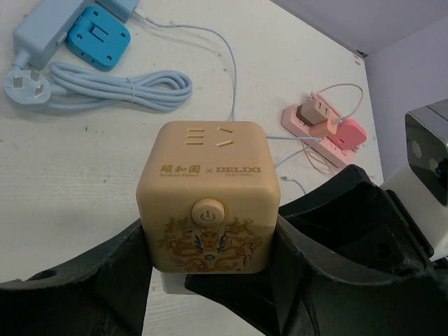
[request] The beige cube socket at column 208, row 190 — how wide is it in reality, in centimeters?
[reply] around 5.4 centimeters
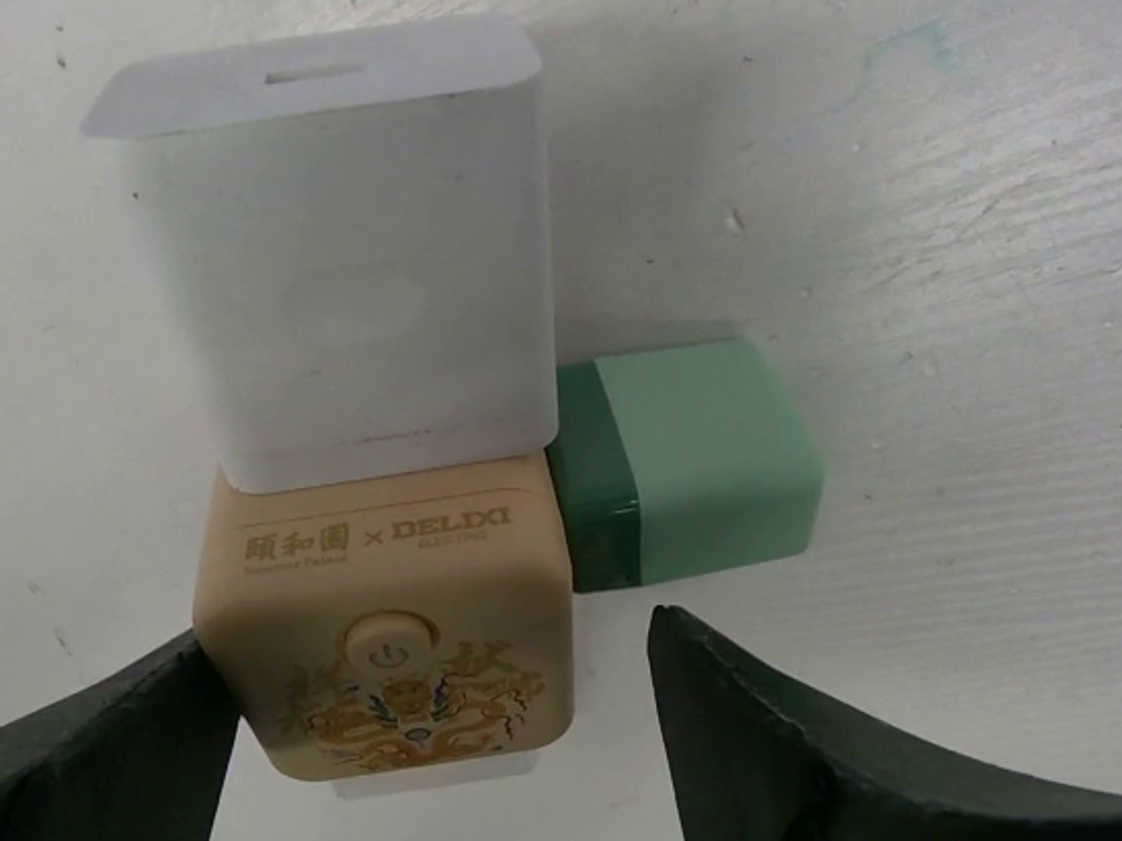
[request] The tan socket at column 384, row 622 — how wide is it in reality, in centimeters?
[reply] around 5.4 centimeters
